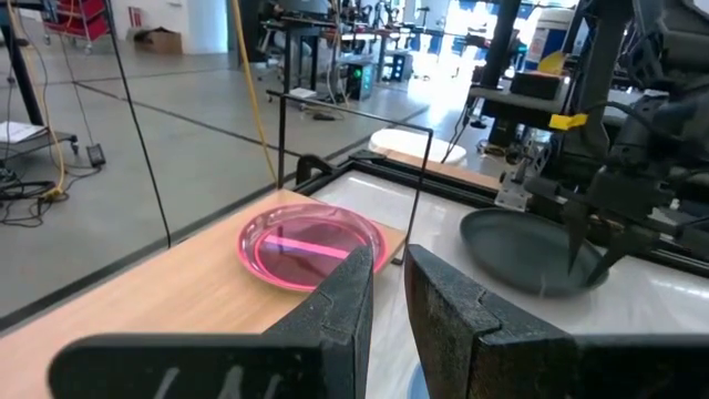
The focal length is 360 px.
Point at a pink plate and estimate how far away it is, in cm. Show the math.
Location: (301, 237)
Edges: (238, 247), (386, 247)
Apparent size = 386 - 238 = 148 px
Real size ≈ 15.5 cm
Depth = focal length · real size / apparent size = 360 · 15.5 / 148 = 37.7 cm
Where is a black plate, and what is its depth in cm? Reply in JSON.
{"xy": [515, 242], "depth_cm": 54.2}
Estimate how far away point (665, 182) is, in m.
0.34
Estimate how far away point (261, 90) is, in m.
4.30
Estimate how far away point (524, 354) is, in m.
0.04
